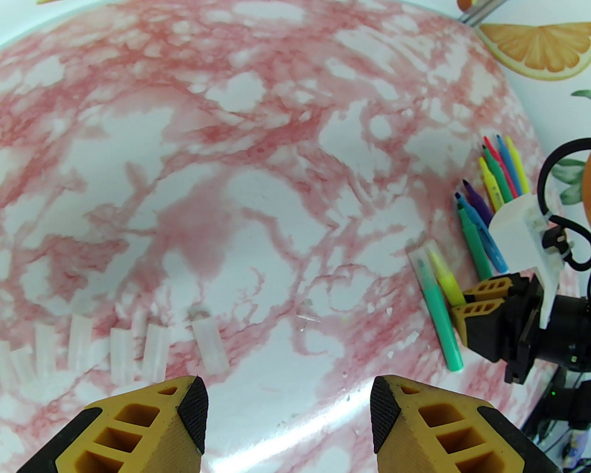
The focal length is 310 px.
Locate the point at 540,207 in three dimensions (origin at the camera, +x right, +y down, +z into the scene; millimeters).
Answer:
(163, -20, 147)

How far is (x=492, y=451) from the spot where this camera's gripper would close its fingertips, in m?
0.07

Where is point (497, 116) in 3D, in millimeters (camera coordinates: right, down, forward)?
(342, -198, 388)

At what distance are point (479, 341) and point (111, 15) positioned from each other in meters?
0.46

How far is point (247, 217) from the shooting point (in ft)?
0.71

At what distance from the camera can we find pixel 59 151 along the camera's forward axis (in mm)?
176

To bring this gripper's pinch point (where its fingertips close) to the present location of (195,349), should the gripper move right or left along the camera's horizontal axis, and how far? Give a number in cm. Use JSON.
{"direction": "left", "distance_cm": 5.4}

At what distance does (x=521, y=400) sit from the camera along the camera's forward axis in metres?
0.30

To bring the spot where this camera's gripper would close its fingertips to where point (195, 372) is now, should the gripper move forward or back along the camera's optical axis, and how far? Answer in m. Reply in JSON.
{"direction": "forward", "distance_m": 0.092}

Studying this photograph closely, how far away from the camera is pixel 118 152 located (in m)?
0.19

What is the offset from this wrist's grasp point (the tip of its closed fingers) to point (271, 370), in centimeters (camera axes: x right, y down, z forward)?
(-0.6, 4.4, 10.9)

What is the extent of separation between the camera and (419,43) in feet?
1.15

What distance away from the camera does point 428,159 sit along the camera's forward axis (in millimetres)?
292

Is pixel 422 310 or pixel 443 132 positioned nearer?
pixel 422 310

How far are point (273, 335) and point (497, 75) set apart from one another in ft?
2.05

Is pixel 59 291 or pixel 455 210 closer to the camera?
pixel 59 291

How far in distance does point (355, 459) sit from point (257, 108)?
0.30 meters

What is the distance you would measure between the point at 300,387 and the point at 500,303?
0.17m

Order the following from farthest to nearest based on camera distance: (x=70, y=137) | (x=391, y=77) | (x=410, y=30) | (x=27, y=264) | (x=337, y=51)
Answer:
(x=410, y=30) → (x=391, y=77) → (x=337, y=51) → (x=70, y=137) → (x=27, y=264)

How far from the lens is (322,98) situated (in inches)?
10.25

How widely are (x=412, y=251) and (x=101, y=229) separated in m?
0.25

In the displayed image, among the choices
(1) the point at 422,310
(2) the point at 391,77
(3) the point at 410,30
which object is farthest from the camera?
(3) the point at 410,30

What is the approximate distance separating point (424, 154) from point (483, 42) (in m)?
0.49

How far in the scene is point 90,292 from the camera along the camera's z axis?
0.17 meters

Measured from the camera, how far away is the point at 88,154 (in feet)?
0.60

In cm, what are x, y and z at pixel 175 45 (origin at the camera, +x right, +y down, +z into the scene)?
(-10.0, -17.2, 22.3)

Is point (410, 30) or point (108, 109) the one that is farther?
point (410, 30)
